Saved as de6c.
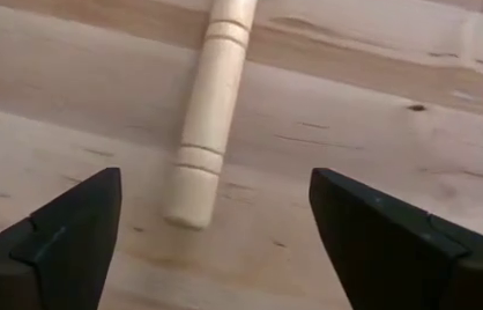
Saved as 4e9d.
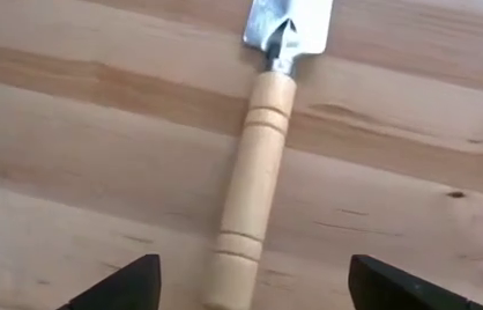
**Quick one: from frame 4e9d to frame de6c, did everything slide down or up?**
up

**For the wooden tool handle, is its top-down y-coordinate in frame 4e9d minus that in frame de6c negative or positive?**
positive

